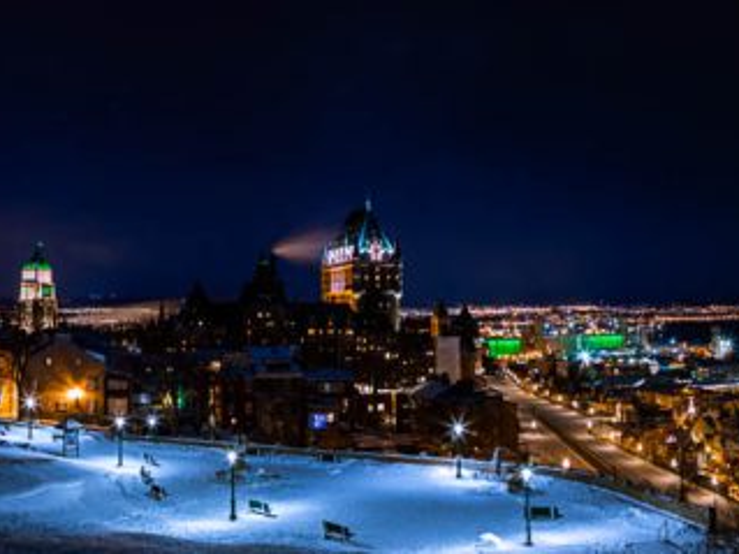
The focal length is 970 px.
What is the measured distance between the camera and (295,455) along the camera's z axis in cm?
5176

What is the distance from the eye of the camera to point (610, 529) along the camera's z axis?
35.6 m

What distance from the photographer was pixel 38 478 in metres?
41.3

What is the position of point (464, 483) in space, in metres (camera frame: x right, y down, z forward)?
(4.34, 9.48, 44.68)

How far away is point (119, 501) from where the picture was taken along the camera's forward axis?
127 ft

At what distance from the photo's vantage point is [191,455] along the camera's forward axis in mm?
51243

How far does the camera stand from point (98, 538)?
1167 inches

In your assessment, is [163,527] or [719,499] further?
[719,499]

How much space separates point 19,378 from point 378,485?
4056cm

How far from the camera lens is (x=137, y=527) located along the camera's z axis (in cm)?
3401

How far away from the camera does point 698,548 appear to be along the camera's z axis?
30058 mm

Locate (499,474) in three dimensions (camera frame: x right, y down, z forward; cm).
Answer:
(613, 936, 4625)

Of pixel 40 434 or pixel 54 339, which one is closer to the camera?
pixel 40 434

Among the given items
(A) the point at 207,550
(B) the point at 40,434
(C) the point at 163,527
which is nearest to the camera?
(A) the point at 207,550

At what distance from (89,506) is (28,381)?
129 feet

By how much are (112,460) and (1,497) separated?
11216 millimetres

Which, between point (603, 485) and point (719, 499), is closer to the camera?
point (603, 485)

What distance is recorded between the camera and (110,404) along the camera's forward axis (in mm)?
74444

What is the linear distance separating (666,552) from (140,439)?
3413 cm

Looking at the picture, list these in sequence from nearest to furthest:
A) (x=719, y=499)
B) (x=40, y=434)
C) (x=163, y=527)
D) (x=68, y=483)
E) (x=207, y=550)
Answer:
(x=207, y=550), (x=163, y=527), (x=68, y=483), (x=40, y=434), (x=719, y=499)

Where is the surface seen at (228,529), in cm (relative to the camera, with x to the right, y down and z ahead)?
(-507, 905, 3437)

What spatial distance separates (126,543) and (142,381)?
48.0m

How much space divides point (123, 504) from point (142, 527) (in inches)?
183
